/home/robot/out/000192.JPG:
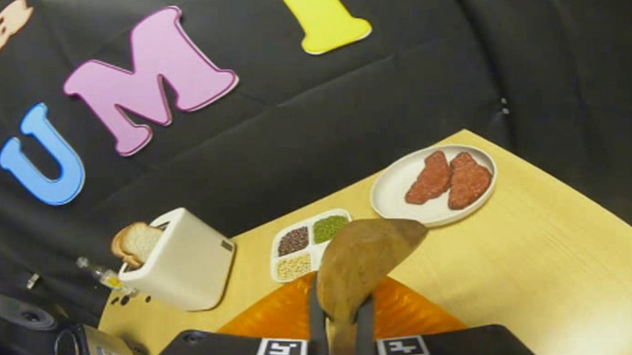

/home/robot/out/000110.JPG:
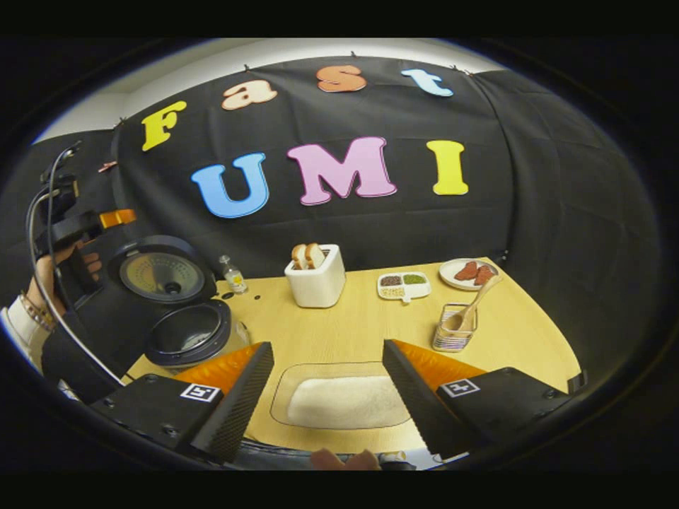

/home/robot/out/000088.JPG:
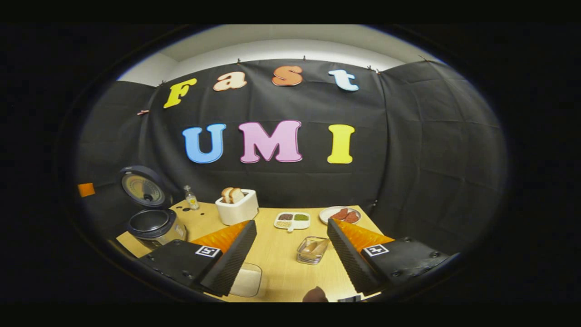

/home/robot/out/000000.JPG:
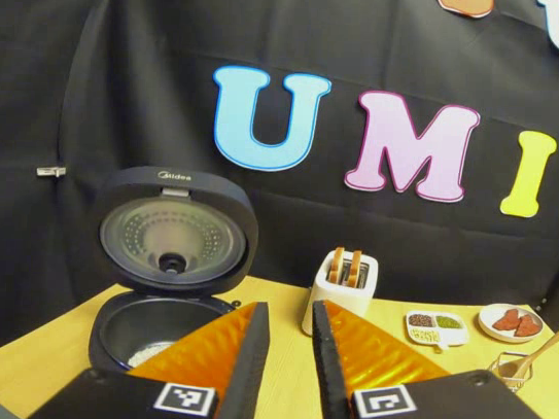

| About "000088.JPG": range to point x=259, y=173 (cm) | 74.6 |
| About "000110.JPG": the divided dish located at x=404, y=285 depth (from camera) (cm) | 63.9 |
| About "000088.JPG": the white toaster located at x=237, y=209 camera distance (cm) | 49.6 |
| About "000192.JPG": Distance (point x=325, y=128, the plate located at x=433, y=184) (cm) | 26.3 |
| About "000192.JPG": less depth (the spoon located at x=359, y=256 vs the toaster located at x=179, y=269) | spoon |
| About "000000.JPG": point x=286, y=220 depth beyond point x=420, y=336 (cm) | 27.5 |
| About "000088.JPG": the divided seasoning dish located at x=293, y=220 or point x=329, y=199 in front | divided seasoning dish located at x=293, y=220 |
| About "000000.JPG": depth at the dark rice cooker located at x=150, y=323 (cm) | 47.9 |
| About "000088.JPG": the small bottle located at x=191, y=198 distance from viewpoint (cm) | 62.6 |
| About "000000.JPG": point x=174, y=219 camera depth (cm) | 43.4 |
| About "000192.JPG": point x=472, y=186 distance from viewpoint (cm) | 32.8 |
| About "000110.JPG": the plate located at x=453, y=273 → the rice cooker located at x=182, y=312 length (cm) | 82.2 |
